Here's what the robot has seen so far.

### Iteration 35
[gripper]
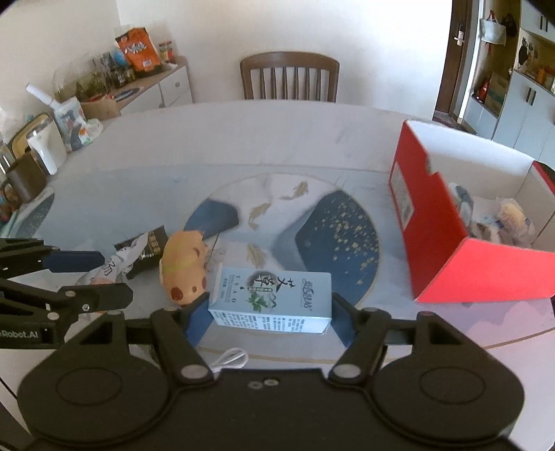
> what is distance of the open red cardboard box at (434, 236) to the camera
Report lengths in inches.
8.4 inches

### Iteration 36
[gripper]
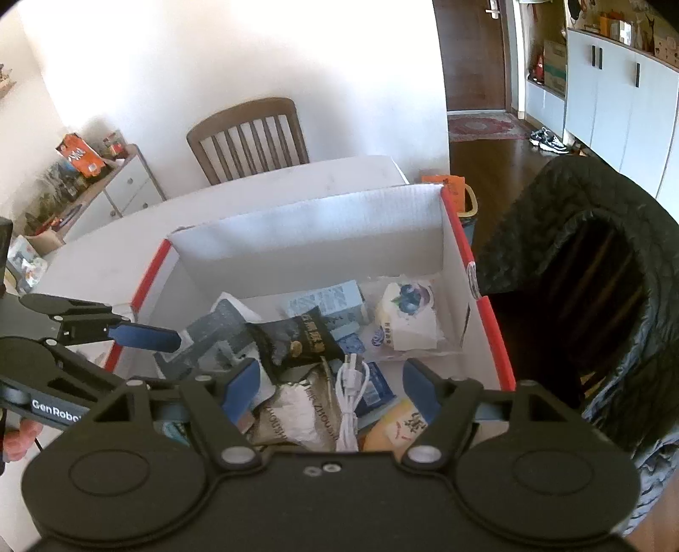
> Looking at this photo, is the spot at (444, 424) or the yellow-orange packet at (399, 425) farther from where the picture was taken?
The yellow-orange packet at (399, 425)
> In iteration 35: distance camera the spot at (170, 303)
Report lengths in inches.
10.1 inches
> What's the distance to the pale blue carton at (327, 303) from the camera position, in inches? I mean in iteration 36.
11.3 inches
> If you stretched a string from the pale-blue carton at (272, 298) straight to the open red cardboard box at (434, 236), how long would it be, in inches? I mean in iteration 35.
7.1 inches
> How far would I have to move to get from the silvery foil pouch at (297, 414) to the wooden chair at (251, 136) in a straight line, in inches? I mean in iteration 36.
46.4 inches
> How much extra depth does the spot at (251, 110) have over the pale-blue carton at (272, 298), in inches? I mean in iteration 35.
17.0 inches
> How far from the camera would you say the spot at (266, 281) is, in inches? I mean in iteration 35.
5.2 inches
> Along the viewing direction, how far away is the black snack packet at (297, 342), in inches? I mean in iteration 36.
9.4 inches
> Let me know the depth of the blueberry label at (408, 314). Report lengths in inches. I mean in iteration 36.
9.6 inches
